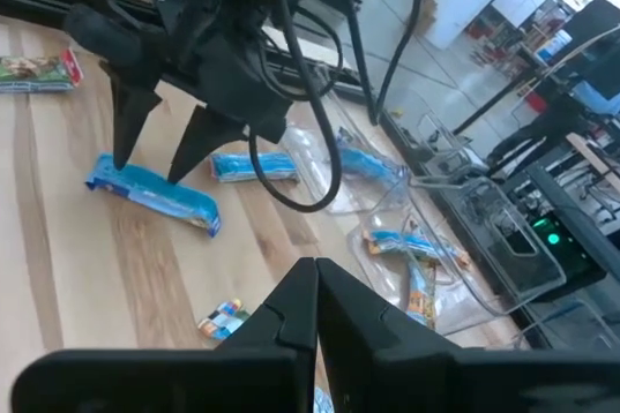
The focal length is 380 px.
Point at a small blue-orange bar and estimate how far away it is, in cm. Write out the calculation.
Pixel: (221, 323)
Endpoints: (206, 336), (241, 305)
Apparent size = sqrt((241 - 206)^2 + (336 - 305)^2) = 47 px
Physical size ≈ 3.9 cm
Distance = focal length * physical size / apparent size = 380 * 3.9 / 47 = 31.5 cm
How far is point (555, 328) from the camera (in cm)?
55.5
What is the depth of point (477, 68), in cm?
370.8
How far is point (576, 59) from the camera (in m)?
2.73
